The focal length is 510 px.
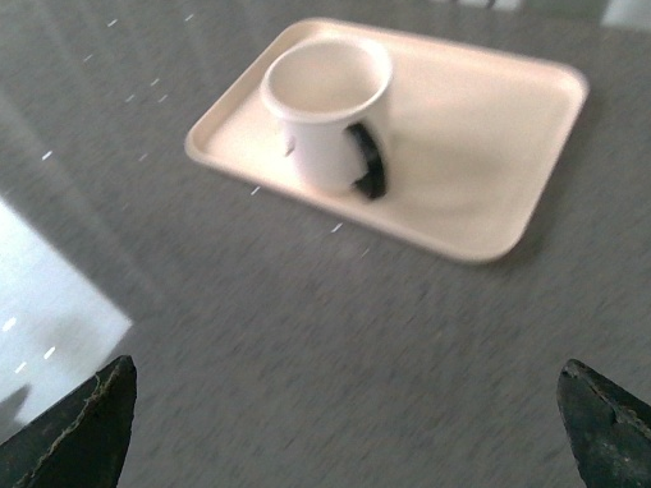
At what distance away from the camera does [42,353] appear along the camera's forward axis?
36.5cm

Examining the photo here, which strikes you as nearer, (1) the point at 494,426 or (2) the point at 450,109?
(1) the point at 494,426

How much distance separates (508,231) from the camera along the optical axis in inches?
15.11

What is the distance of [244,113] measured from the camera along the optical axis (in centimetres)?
49.8

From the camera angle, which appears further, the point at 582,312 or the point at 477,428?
the point at 582,312

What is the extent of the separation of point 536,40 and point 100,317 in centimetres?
47.5

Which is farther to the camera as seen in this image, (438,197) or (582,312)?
(438,197)

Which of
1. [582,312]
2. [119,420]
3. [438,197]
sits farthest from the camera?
[438,197]

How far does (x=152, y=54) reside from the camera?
0.580 meters

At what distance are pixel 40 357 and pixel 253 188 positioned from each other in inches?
8.34

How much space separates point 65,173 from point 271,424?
1.062 feet

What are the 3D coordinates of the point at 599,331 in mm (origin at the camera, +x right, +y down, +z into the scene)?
(177, 57, 333)

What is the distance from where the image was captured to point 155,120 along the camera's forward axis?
51.0cm

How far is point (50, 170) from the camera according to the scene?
0.483 metres

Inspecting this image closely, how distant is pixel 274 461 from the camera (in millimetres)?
306

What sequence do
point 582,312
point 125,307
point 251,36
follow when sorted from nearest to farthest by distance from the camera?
1. point 582,312
2. point 125,307
3. point 251,36

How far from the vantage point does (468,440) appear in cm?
30.2

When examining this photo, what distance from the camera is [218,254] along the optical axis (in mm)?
402

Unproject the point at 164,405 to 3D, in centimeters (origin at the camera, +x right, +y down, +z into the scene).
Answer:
(-10.8, 10.9, 33.4)

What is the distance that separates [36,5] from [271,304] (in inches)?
23.68

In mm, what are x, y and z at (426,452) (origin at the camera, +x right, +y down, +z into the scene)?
(60, 124, 300)

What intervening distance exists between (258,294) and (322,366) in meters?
0.075
